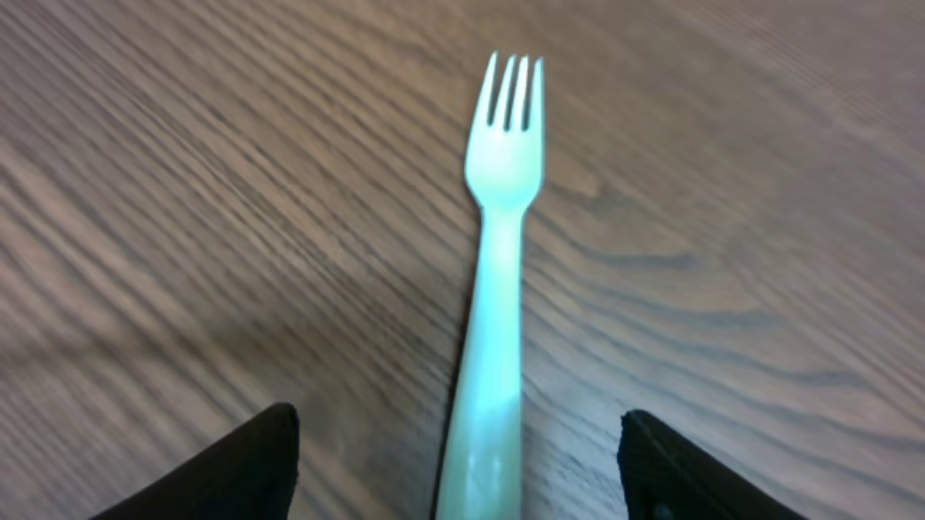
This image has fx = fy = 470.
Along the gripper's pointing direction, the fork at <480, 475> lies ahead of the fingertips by 1.6 cm.
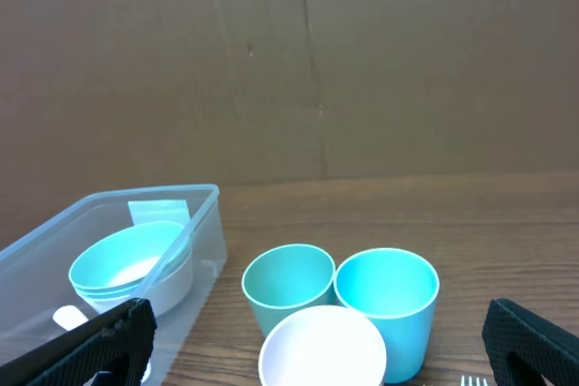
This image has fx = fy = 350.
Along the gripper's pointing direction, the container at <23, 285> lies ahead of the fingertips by 20.2 cm.
